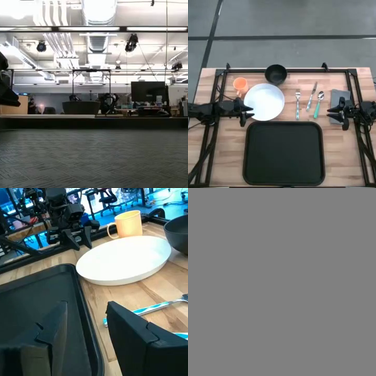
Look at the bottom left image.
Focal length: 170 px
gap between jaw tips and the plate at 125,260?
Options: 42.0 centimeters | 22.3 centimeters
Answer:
42.0 centimeters
